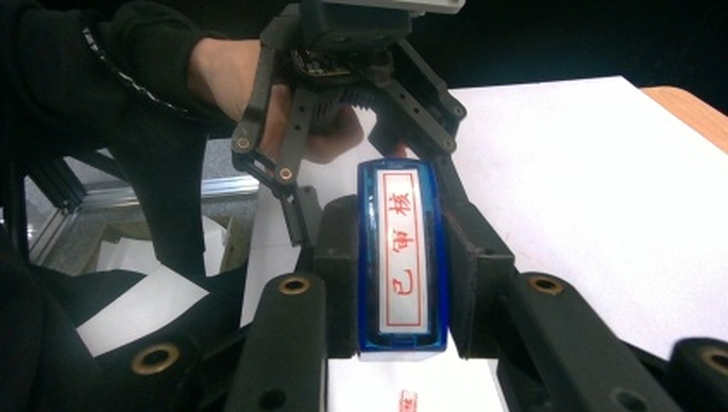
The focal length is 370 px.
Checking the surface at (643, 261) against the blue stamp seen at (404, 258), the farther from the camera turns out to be the surface at (643, 261).
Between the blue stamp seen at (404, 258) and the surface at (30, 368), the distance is 26.9 centimetres.
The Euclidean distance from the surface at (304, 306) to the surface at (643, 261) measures 34.0 centimetres.
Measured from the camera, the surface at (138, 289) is 31.4 centimetres away.
